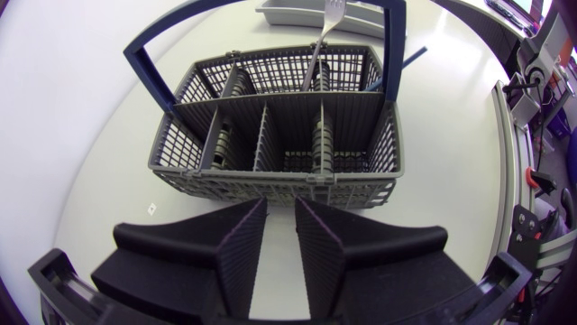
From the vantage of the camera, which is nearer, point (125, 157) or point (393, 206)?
point (393, 206)

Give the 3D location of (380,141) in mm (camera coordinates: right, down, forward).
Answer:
(92, -6, 172)

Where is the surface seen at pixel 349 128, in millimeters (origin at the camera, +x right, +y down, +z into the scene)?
(70, -19, 198)

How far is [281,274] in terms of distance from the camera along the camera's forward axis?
0.204 metres

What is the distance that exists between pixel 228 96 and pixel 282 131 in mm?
71

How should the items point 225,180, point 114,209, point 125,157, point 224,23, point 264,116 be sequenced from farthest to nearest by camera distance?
1. point 224,23
2. point 125,157
3. point 114,209
4. point 264,116
5. point 225,180

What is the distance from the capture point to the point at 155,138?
0.595 ft

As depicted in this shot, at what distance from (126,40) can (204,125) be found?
0.493 meters

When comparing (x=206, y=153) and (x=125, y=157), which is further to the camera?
(x=125, y=157)

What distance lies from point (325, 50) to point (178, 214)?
0.963 feet

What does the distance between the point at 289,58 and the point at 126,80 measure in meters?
0.539

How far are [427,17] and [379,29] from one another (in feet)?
0.958

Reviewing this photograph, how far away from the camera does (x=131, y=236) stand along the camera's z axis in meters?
0.036

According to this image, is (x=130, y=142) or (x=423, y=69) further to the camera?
(x=130, y=142)

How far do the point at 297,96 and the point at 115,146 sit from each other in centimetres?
45.6

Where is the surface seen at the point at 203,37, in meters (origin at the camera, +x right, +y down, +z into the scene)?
(-0.227, -0.324, 0.512)

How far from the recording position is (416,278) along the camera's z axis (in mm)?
31

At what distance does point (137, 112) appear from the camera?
41.1cm

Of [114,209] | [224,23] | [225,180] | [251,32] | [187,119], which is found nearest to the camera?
[225,180]

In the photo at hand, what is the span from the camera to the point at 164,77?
453 millimetres

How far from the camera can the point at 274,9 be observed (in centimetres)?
39.8

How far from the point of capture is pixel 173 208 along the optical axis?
27.1 centimetres

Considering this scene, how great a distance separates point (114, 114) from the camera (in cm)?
44.3
